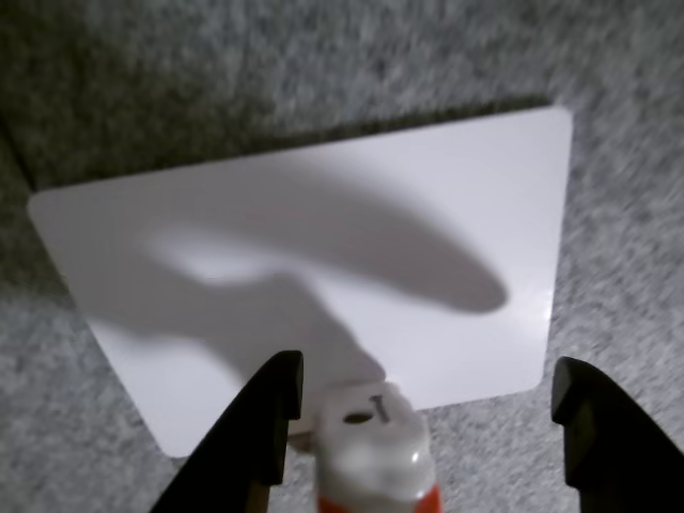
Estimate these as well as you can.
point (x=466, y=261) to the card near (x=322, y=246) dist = 6 cm
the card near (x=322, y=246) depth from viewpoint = 10 cm
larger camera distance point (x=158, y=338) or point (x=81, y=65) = Point (x=158, y=338)
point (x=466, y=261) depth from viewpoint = 10 cm
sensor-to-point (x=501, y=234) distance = 10 cm
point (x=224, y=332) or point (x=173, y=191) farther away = Point (x=224, y=332)
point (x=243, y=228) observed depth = 9 cm
